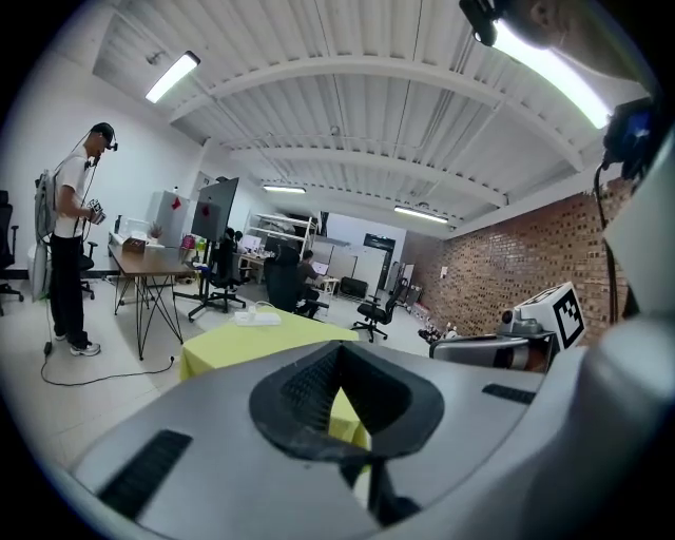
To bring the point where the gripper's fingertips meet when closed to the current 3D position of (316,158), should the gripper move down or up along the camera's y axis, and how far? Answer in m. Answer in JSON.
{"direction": "up", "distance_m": 1.835}

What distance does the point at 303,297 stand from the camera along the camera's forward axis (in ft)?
7.92

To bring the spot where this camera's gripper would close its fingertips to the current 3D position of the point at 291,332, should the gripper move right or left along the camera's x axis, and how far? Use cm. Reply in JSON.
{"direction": "left", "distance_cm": 23.7}

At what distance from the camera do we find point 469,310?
2.34 meters

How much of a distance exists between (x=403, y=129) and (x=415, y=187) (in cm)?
146.0

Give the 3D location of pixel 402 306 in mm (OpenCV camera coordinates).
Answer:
(2271, 1599, 5377)

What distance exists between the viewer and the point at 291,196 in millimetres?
4481

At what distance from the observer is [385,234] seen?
5.38 m

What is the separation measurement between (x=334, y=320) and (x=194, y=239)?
2.92 m

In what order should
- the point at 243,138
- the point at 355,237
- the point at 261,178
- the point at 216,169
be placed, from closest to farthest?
1. the point at 243,138
2. the point at 216,169
3. the point at 261,178
4. the point at 355,237

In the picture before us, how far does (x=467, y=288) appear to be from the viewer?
2586mm

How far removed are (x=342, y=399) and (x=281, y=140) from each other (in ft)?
11.00

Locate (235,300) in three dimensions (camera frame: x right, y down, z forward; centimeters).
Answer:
(-169.0, 62.6, 230.4)

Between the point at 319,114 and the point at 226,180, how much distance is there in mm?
1443

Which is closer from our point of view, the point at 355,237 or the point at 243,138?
the point at 243,138

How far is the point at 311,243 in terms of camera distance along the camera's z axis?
4652mm

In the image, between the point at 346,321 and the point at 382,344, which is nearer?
the point at 382,344

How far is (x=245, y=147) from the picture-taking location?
2.57 metres

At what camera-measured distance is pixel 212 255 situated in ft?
5.75

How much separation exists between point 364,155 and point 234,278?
2728 millimetres

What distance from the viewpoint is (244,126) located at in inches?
75.49

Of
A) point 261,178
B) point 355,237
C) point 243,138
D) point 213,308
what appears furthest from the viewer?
point 355,237

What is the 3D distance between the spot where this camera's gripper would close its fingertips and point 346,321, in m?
3.07

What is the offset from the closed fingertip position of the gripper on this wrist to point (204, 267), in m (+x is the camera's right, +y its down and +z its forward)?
(-1.705, 0.016, 1.543)

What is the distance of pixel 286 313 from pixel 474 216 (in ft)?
13.53

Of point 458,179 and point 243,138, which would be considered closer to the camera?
point 458,179

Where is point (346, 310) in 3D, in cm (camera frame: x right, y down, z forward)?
(17.4, 114.1, 362.3)
